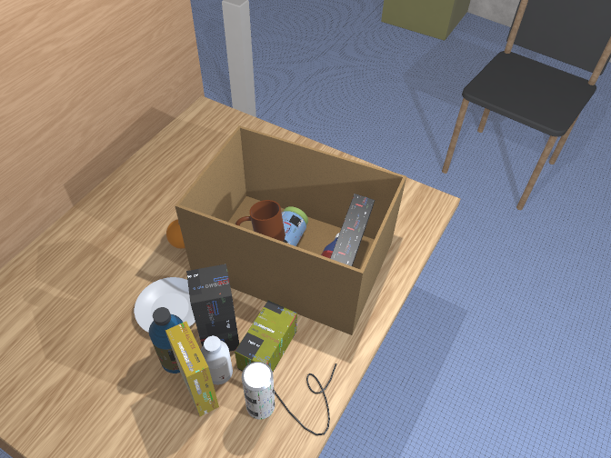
How far does the camera sit from the box at x=193, y=368? Reply in plain English.

The box at x=193, y=368 has a depth from the camera of 87.7 cm.

Distance of the can at x=258, y=390 from the lens? Reply in plain English.

Measured from the camera, the can at x=258, y=390 is 89.7 cm away.

How far is the mug at x=267, y=225 from where the picture was taken? Reply in plain English.

The distance from the camera to the mug at x=267, y=225 is 111.5 cm.

Depth of pixel x=268, y=215 from the viewer? Reply in plain English.

Pixel x=268, y=215 sits 117.9 cm from the camera.

Please tell me the depth of pixel x=279, y=198 as seen from the camera. Reply in plain English.

From the lens, pixel x=279, y=198 is about 130.4 cm away.

What's the depth to pixel x=206, y=233? Reply in plain English.

The camera's distance to pixel x=206, y=233 comes out to 105.8 cm.

does pixel x=258, y=397 sit further than 48 cm away from the lens
(yes/no)

yes

